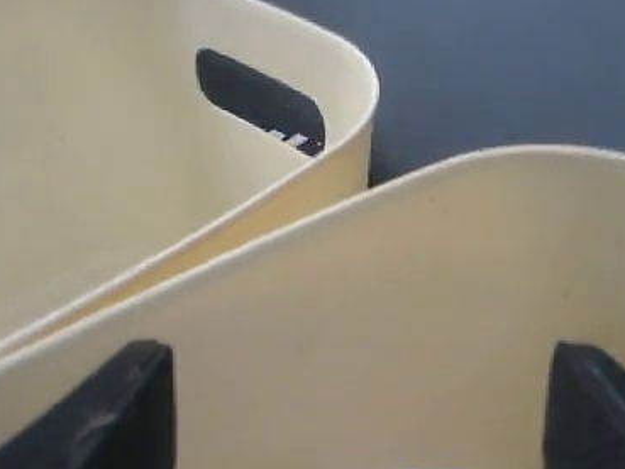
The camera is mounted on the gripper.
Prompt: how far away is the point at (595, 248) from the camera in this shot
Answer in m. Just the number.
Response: 0.235

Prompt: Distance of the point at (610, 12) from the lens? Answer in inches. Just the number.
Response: 24.0

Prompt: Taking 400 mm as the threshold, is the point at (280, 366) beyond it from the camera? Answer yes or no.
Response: no

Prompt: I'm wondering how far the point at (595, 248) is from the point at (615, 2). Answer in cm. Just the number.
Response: 43.2

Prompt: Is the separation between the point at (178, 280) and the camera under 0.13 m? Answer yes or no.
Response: no

